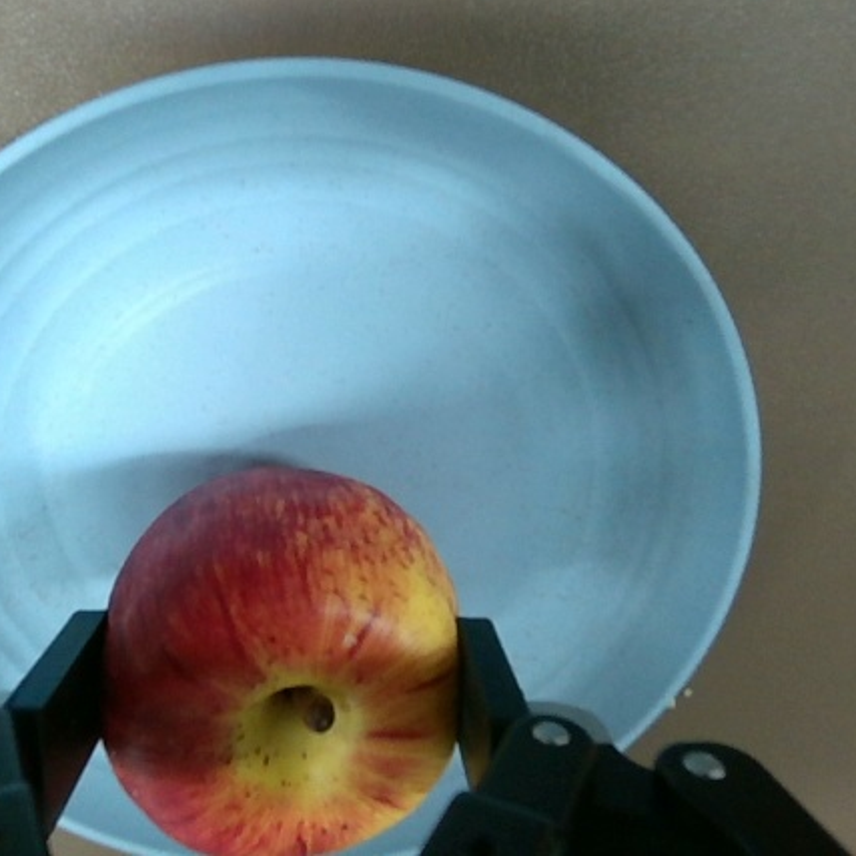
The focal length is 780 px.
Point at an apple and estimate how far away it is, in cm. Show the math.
Position in the image: (281, 654)
Edge pixels: (105, 660), (458, 660)
Apparent span = 458 - 105 = 353 px
Real span ~ 6.2 cm
Depth = focal length * real span / apparent span = 780 * 6.2 / 353 = 13.7 cm
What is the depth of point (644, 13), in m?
0.157
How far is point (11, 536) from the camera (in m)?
0.186
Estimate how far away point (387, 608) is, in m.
0.132
